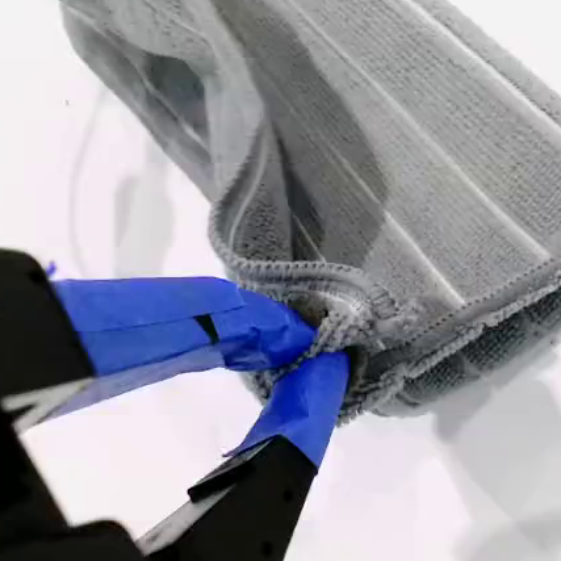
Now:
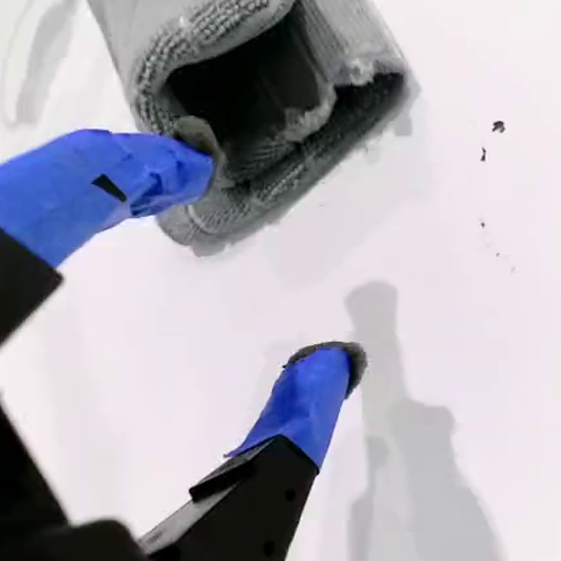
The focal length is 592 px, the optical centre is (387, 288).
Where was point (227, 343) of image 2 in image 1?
[468, 513]
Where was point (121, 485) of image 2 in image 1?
out of view
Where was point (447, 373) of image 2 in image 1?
out of view
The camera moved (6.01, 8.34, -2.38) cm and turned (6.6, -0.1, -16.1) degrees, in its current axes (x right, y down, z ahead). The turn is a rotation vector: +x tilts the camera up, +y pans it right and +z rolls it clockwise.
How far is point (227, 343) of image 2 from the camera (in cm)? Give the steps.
Same point in image 1: (468, 513)
Lens distortion: small
Without the rotation = (468, 513) rotated by (-6.6, 0.1, 16.1) degrees = (394, 609)
Parallax in y = 609 - 343 = 266 px
Pixels from centre = 609 - 288 = 321 px
Depth = (focal length * move down - pixels from centre * move ahead) / parallax = (592 * 8.34 - 321 * (-2.38)) / 266 = (4937.28 - (-763.98)) / 266 = 5701.26 / 266 = 21.4 cm
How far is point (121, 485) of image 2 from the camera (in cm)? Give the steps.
Same point in image 1: out of view, so can't triangulate
Depth by eye ≈ 23.6 cm
